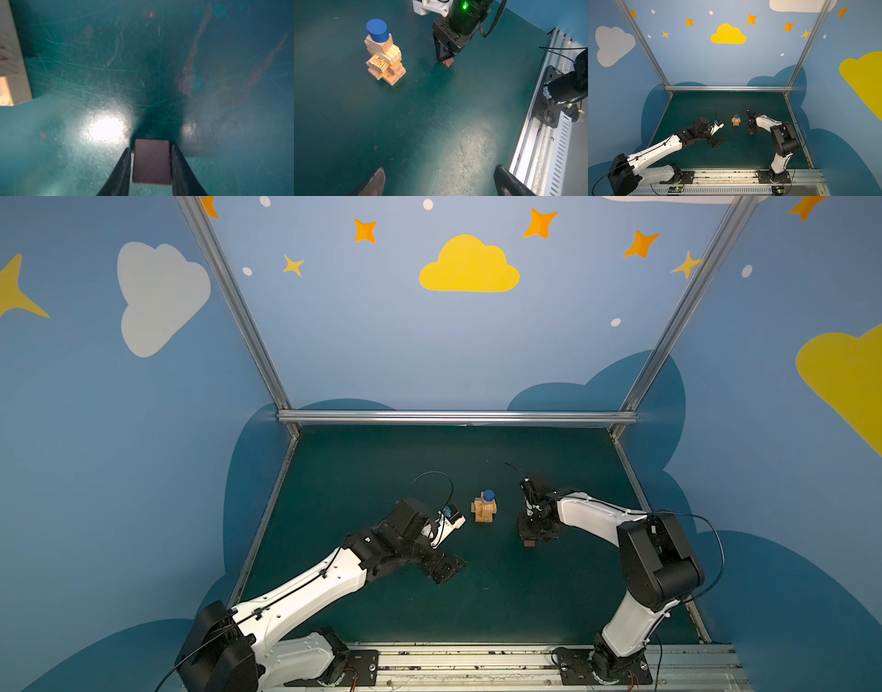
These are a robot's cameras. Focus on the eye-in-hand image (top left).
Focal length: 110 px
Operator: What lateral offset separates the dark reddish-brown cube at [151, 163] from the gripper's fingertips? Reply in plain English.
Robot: Centering the tool tip on the dark reddish-brown cube at [151, 163] calls for a sideways translation of 0.6 cm right.
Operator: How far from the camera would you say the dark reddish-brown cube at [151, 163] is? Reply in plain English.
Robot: Along the camera's viewing axis, the dark reddish-brown cube at [151, 163] is 8.4 cm out.
